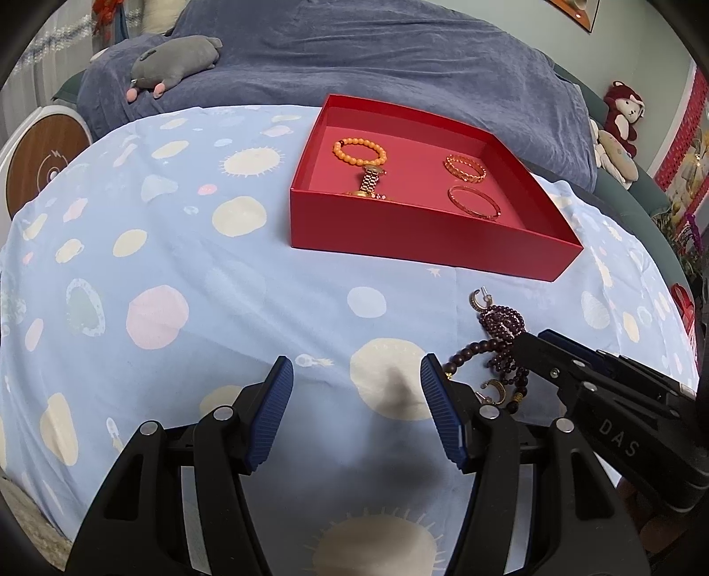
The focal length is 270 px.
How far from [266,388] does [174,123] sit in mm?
455

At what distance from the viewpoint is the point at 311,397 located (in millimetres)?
127

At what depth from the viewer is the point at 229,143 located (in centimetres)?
27.0

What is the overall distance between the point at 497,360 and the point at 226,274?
0.182m

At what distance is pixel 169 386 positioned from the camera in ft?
0.373

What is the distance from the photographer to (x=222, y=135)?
284 millimetres

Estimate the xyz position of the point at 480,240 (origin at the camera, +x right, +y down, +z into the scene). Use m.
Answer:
(0.087, -0.033, 0.174)

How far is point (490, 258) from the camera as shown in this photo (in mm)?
189

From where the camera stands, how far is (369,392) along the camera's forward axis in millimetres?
134

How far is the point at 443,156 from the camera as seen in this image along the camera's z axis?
1.061 ft

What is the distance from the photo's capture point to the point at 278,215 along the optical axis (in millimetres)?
202

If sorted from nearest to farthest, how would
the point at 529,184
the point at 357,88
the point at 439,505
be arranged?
the point at 439,505 → the point at 529,184 → the point at 357,88

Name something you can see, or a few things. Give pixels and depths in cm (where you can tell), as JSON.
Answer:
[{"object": "blue cover", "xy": [399, 58], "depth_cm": 83.6}, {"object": "box", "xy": [421, 231], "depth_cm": 17.0}, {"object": "gold watch", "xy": [370, 182], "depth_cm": 23.4}, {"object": "orange bracelet", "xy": [359, 151]}, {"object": "grey plush toy", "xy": [177, 58]}, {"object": "beads", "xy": [503, 324], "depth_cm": 16.7}]

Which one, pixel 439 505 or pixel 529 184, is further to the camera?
pixel 529 184

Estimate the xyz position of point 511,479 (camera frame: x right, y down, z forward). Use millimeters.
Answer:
(38, 46, 45)

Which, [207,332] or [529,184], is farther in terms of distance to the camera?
[529,184]

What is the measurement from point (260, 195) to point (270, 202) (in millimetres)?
15

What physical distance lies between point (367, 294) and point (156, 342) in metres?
0.134
